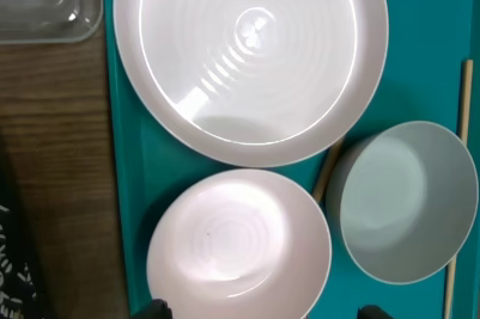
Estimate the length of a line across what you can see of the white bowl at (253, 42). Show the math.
Real size ≈ 17.8 cm
Edges: (125, 66), (382, 66)
Apparent size = 382 - 125 = 257 px
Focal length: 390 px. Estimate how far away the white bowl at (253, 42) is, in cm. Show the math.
Distance from the camera = focal length · real size / apparent size = 390 · 17.8 / 257 = 27.0 cm
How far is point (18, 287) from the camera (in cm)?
24.9
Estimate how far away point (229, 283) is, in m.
0.291
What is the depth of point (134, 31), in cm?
23.7
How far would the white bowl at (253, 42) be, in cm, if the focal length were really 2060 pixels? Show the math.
Distance from the camera = focal length · real size / apparent size = 2060 · 17.8 / 257 = 142.7 cm
